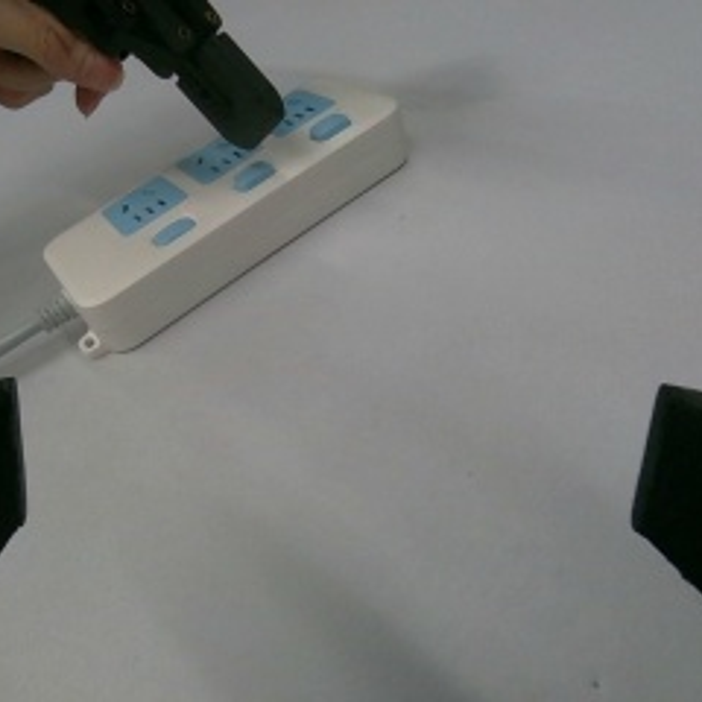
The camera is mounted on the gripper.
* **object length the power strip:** 0.16 m
